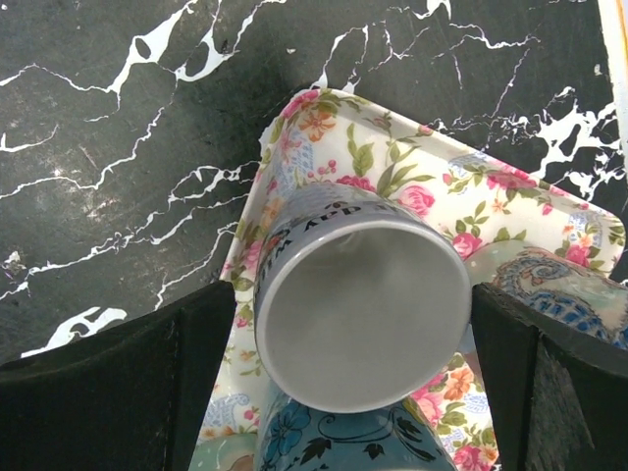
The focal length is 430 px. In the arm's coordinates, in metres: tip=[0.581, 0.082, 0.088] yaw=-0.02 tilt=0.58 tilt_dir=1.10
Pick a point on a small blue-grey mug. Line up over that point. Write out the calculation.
Small blue-grey mug: at (362, 314)
Spot straight below the gripper: (334, 263)
Gap right in the image ~ 0.005 m
Gap up in the image ~ -0.013 m
Image right, in the arm's axes = (cos(yaw), sin(yaw)) = (cos(-0.02), sin(-0.02)) = (1.000, -0.020)
Image up, in the arm's axes = (-sin(yaw), cos(yaw)) = (0.020, 1.000)
Move = gap right * image right + gap up * image up = 0.005 * (1.000, -0.020) + (-0.013) * (0.020, 1.000) = (0.005, -0.013) m
Target = tip + move = (0.581, 0.082) + (0.005, -0.013) = (0.586, 0.069) m
Length of the move = sqrt(0.005**2 + (-0.013)**2) = 0.014 m
Lined up to begin with (within 0.02 m)? 0.014 < 0.02, so yes
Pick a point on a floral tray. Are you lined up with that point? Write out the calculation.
Floral tray: at (544, 206)
Spot straight below the gripper: (334, 263)
Gap right in the image ~ 0.129 m
Gap up in the image ~ 0.002 m
Image right, in the arm's axes = (cos(yaw), sin(yaw)) = (cos(-0.02), sin(-0.02)) = (1.000, -0.020)
Image up, in the arm's axes = (-sin(yaw), cos(yaw)) = (0.020, 1.000)
Move = gap right * image right + gap up * image up = 0.129 * (1.000, -0.020) + 0.002 * (0.020, 1.000) = (0.129, -0.001) m
Target = tip + move = (0.581, 0.082) + (0.129, -0.001) = (0.710, 0.081) m
Length of the move = sqrt(0.129**2 + (-0.001)**2) = 0.129 m
Lined up (within 0.02 m)? 0.129 >= 0.02, so no
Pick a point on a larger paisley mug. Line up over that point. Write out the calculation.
Larger paisley mug: at (593, 304)
Spot straight below the gripper: (334, 263)
Gap right in the image ~ 0.094 m
Gap up in the image ~ -0.014 m
Image right, in the arm's axes = (cos(yaw), sin(yaw)) = (cos(-0.02), sin(-0.02)) = (1.000, -0.020)
Image up, in the arm's axes = (-sin(yaw), cos(yaw)) = (0.020, 1.000)
Move = gap right * image right + gap up * image up = 0.094 * (1.000, -0.020) + (-0.014) * (0.020, 1.000) = (0.094, -0.016) m
Target = tip + move = (0.581, 0.082) + (0.094, -0.016) = (0.675, 0.066) m
Length of the move = sqrt(0.094**2 + (-0.016)**2) = 0.095 m
Lined up to begin with (within 0.02 m)? 0.095 >= 0.02, so no
